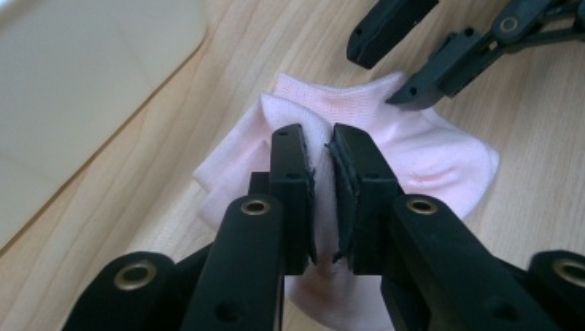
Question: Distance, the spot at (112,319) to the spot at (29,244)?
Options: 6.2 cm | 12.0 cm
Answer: 12.0 cm

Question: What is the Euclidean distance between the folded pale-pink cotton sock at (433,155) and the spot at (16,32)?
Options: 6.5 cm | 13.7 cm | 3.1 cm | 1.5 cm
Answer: 13.7 cm

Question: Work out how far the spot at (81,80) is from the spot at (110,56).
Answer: 1.4 cm

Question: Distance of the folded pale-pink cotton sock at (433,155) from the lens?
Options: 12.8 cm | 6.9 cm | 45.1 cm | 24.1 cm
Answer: 12.8 cm

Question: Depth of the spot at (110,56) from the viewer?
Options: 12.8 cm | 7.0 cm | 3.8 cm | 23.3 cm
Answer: 12.8 cm

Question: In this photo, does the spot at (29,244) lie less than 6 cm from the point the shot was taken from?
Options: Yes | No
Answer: No

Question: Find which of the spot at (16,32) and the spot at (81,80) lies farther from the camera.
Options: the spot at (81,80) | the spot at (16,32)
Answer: the spot at (81,80)

